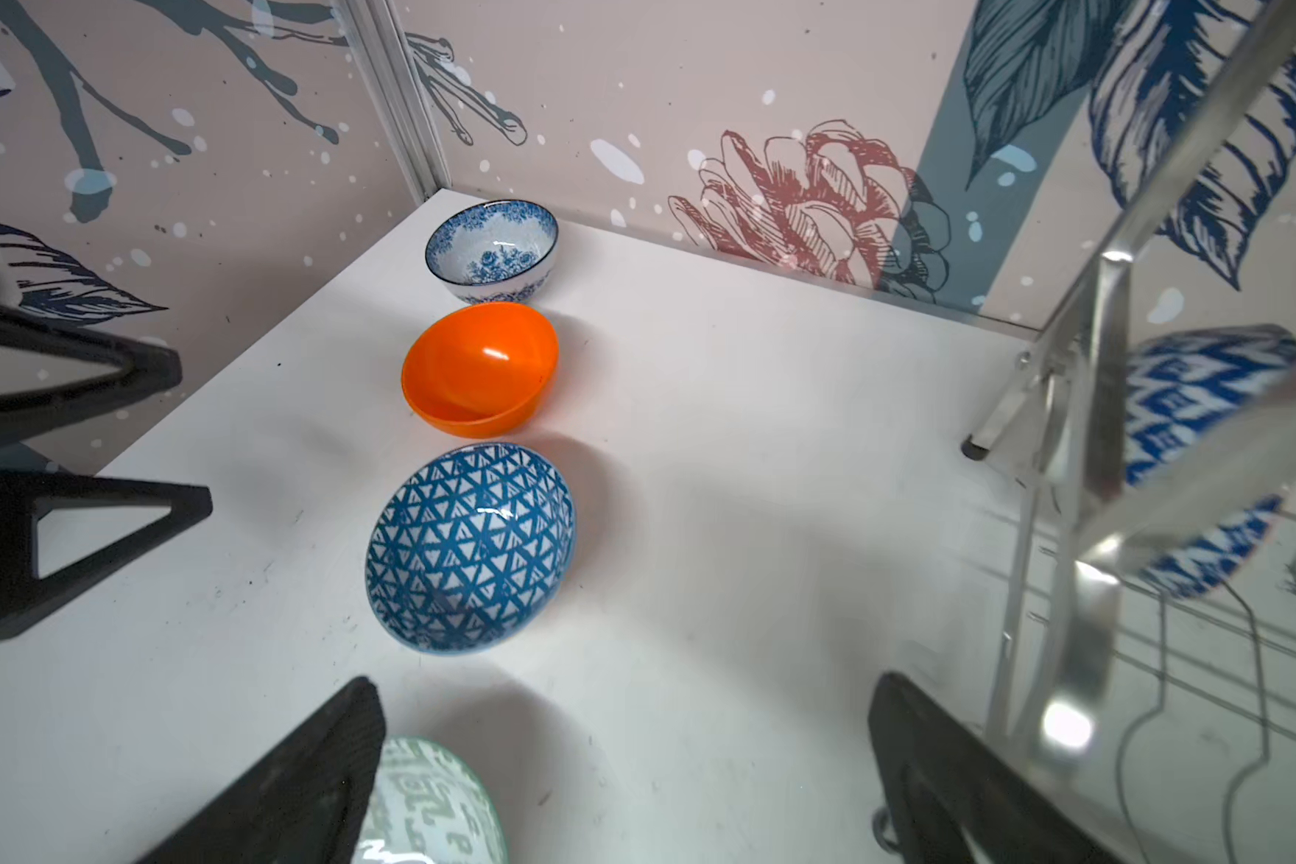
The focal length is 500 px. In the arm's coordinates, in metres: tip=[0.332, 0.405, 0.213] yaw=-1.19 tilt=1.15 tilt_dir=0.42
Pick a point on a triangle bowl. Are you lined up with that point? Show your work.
Triangle bowl: at (471, 546)
Where the gripper would land, going straight down: (652, 792)
Gap right in the image: about -0.112 m
Gap up in the image: about 0.121 m
Image right, in the arm's axes = (cos(yaw), sin(yaw)) = (cos(-1.19), sin(-1.19)) = (0.372, -0.928)
Image up, in the arm's axes = (-sin(yaw), cos(yaw)) = (0.928, 0.372)
Move = gap right * image right + gap up * image up = -0.112 * (0.372, -0.928) + 0.121 * (0.928, 0.372) = (0.071, 0.149) m
Target = tip + move = (0.332, 0.405) + (0.071, 0.149) = (0.403, 0.554) m
Distance to move = sqrt(0.071^2 + 0.149^2) = 0.165 m
Lined up (within 0.02 m)? 0.165 >= 0.02, so no
